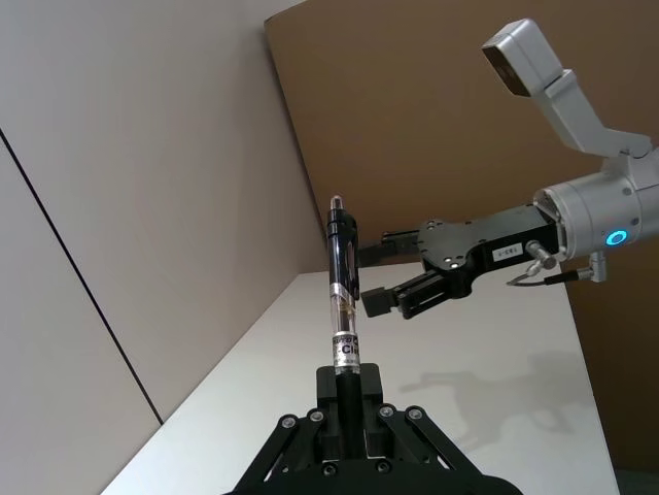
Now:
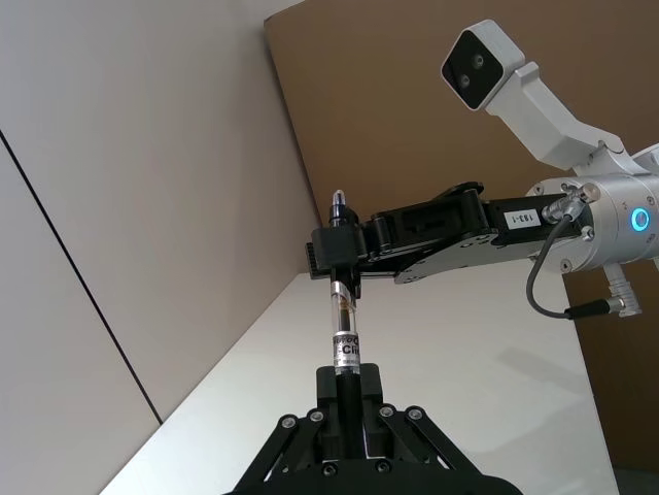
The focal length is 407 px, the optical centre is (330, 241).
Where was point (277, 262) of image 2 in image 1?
[277, 262]
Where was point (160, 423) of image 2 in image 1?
[160, 423]
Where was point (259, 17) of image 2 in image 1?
[260, 17]
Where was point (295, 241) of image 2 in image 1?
[294, 242]
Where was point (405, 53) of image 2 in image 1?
[405, 53]
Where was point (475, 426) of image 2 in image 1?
[475, 427]
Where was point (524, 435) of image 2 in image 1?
[525, 436]
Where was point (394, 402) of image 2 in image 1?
[393, 402]
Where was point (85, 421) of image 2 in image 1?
[85, 421]
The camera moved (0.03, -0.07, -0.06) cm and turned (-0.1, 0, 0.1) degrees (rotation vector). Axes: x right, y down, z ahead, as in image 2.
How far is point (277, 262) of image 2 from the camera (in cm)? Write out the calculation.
Match in image 1: (277, 262)
Lens distortion: small
With the camera's turn undone = (277, 262) rotated by (0.1, 0, -0.1) degrees = (277, 261)
Parallax in y = 261 − 262 = -1 px, too small to triangulate
Depth ≈ 82.3 cm
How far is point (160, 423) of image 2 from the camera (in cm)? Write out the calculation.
Match in image 1: (160, 423)
Lens distortion: small
With the camera's turn undone = (160, 423) rotated by (0.1, 0, -0.1) degrees = (160, 422)
Parallax in y = 422 − 423 = -1 px, too small to triangulate
Depth ≈ 53.4 cm
